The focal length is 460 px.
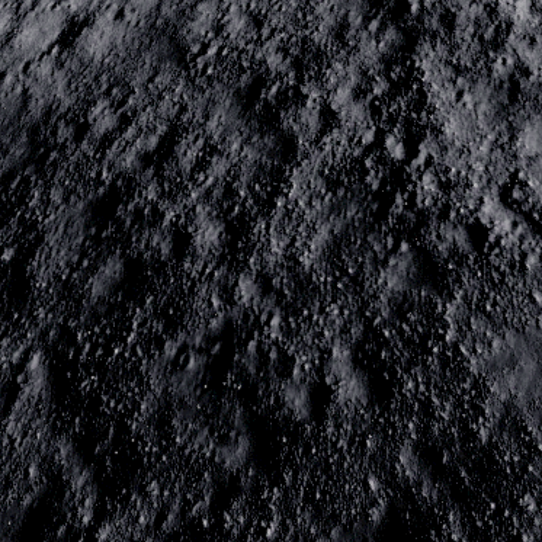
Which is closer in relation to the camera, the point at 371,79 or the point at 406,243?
the point at 406,243

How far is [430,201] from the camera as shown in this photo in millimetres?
8819

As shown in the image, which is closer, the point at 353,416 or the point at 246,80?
the point at 353,416

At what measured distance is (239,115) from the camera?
10.4 m

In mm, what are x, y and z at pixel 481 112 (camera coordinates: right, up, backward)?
(4570, 3428, -9279)

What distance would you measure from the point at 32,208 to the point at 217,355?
18.2 ft

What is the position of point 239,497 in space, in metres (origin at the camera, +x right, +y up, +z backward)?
(-0.45, -3.55, -8.06)

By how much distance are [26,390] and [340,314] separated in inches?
237

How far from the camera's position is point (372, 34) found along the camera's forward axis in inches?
416

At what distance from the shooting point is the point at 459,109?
9.40m

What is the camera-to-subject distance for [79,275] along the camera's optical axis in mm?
10038

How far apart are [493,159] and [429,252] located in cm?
250

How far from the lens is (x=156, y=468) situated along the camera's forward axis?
28.0ft

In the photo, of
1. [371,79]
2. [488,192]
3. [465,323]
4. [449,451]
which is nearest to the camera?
[449,451]

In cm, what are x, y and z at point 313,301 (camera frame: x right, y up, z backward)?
(82, -52, -873)

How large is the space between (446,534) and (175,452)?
4481 mm

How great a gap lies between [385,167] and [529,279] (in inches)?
137

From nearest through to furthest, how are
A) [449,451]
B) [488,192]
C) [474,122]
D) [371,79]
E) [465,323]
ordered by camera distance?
1. [449,451]
2. [465,323]
3. [488,192]
4. [474,122]
5. [371,79]

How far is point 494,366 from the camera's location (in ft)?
25.0

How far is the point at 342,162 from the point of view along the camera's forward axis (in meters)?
9.51

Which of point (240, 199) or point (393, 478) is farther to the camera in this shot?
point (240, 199)

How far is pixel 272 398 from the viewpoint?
8378 mm

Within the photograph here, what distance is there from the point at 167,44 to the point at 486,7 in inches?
316
